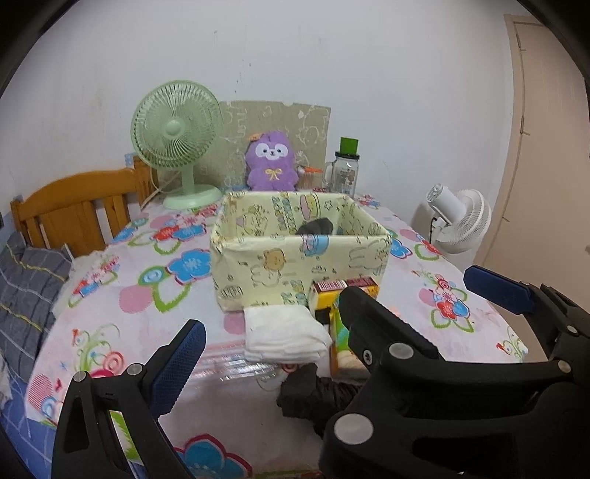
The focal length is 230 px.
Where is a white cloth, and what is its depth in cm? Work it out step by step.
Position in the image: (281, 333)
Edges: (246, 334), (328, 334)
Size in pixels = 328 - 246 = 82 px
Actual size ~ 7.1 cm
Distance = focal length * actual size / size in pixels = 230 * 7.1 / 82 = 19.9 cm
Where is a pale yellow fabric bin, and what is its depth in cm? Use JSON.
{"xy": [261, 263], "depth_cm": 21.7}
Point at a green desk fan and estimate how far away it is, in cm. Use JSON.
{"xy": [177, 122], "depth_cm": 36.3}
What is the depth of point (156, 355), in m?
0.074
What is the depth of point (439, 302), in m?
0.293
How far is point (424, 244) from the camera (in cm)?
45.7
